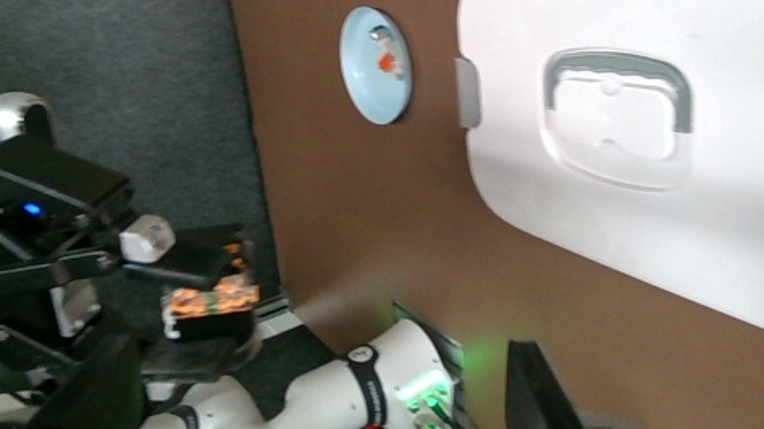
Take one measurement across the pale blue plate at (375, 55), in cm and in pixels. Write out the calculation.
Actual size: about 18.0 cm
Opposite edges: (370, 9), (381, 123)
Size in pixels = sqrt((381 - 370)^2 + (123 - 9)^2) = 115 px
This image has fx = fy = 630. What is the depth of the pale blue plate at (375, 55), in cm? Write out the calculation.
Depth = focal length * actual size / size in pixels = 630 * 18.0 / 115 = 98.6 cm
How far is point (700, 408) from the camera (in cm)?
60.8
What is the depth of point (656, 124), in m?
0.407
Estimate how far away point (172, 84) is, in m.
1.509
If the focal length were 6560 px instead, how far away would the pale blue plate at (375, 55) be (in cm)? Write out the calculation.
Depth = focal length * actual size / size in pixels = 6560 * 18.0 / 115 = 1026.8 cm
